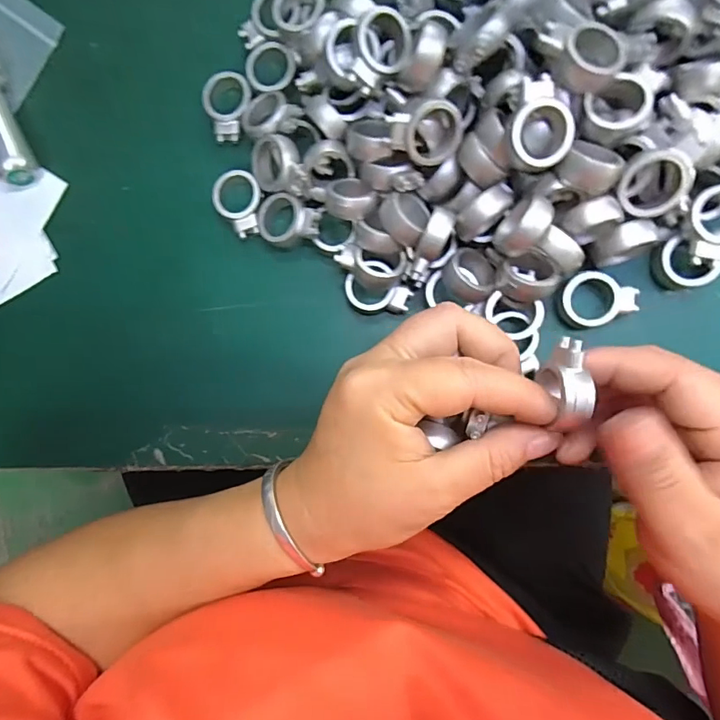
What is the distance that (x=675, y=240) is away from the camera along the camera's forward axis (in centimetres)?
23.8

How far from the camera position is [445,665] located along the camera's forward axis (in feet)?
0.618

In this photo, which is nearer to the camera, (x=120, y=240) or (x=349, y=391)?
(x=349, y=391)

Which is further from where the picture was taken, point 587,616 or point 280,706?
point 587,616

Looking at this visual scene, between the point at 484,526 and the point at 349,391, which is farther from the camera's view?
the point at 484,526

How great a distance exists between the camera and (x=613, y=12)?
227 millimetres

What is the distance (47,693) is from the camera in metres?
0.160

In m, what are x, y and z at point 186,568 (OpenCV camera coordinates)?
(-0.078, 0.094, 0.196)

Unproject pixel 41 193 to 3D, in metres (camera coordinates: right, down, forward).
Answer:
(-0.186, -0.095, 0.262)

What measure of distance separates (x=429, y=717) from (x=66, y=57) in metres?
0.379

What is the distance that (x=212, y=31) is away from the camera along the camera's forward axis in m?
0.278

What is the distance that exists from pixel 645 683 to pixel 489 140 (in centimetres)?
32.8

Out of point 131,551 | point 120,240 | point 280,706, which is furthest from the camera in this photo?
point 120,240

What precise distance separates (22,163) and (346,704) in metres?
0.310

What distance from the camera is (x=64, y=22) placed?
26.8cm

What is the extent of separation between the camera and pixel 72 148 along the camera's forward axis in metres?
0.266

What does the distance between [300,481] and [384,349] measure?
63 mm

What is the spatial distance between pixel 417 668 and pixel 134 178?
0.943 ft

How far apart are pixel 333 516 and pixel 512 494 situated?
0.699ft

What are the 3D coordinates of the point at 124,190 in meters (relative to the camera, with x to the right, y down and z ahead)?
(-0.137, -0.097, 0.266)

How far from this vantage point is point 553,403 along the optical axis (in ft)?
0.582

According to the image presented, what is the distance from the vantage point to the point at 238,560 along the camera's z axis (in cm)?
19.1

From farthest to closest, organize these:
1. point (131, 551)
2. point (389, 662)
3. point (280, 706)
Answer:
point (131, 551)
point (389, 662)
point (280, 706)
